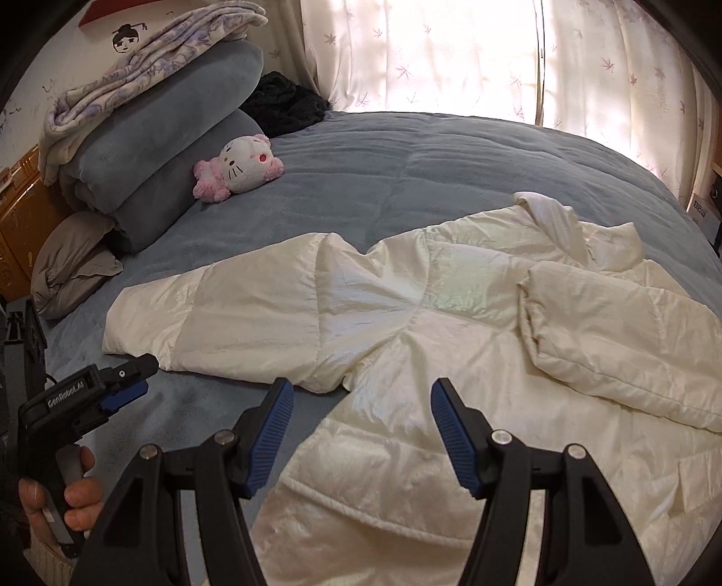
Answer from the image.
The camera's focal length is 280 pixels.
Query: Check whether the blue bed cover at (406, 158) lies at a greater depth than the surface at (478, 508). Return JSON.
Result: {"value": true}
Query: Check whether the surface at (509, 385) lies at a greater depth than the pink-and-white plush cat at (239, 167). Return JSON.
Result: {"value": false}
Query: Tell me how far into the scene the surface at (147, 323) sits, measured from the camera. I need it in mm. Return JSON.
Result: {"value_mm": 291}
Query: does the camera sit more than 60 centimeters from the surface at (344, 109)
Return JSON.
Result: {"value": true}
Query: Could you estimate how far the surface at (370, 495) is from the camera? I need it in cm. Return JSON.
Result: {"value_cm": 15.3}
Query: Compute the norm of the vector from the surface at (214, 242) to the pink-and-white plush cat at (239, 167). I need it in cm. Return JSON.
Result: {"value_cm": 22.5}
